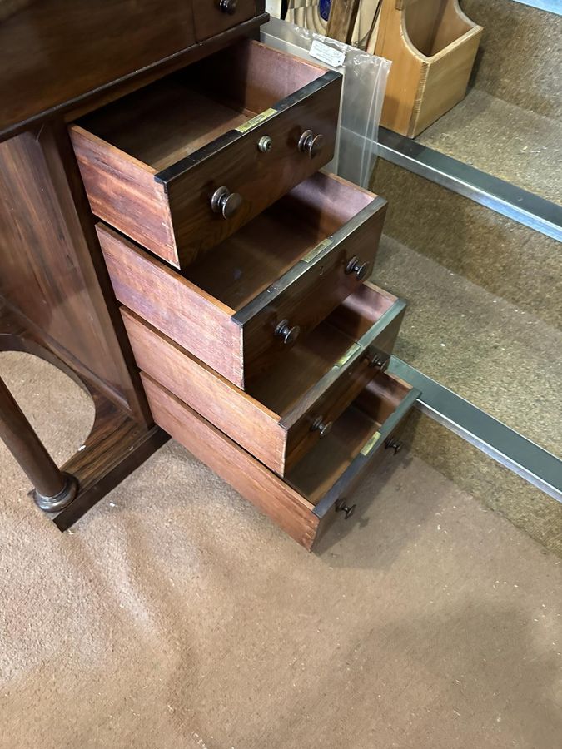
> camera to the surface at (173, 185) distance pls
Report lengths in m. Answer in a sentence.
The surface at (173, 185) lies at roughly 0.848 m from the camera.
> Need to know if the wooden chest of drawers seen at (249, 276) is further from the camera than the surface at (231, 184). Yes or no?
yes
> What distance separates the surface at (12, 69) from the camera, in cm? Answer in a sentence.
The estimated depth of the surface at (12, 69) from the camera is 78.8 cm.
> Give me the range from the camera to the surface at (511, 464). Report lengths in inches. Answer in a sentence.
In camera coordinates, the surface at (511, 464) has a depth of 47.8 in.
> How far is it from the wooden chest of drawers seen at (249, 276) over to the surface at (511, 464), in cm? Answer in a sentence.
The estimated distance from the surface at (511, 464) to the wooden chest of drawers seen at (249, 276) is 47.4 cm.
